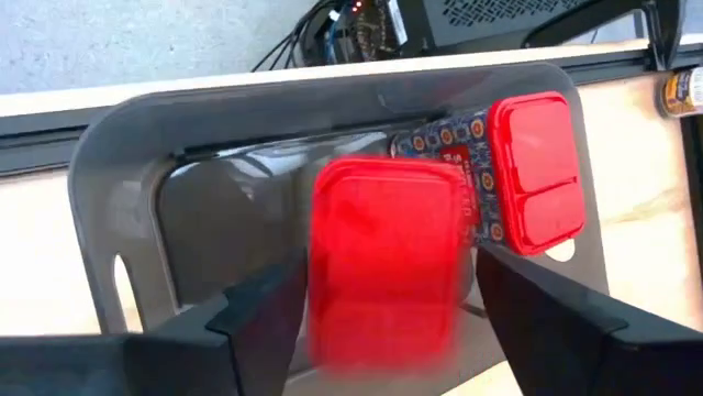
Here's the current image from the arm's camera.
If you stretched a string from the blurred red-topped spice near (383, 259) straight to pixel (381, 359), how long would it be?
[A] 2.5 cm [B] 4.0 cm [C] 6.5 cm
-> [A]
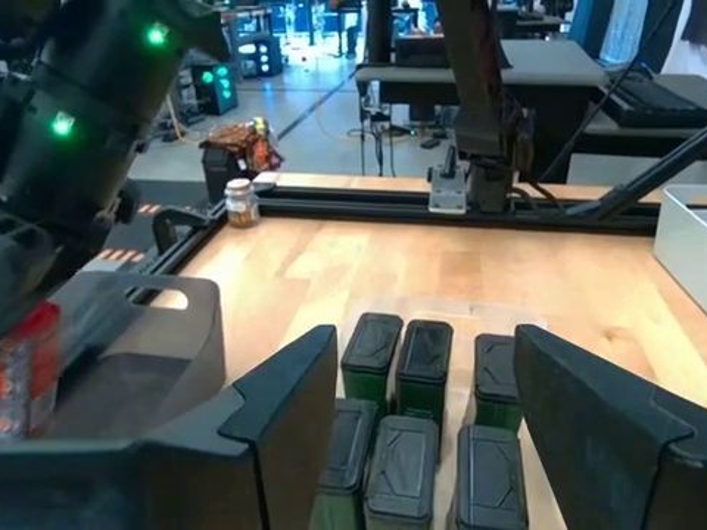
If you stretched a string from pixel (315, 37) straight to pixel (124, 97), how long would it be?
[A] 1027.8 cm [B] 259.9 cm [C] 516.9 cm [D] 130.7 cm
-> [C]
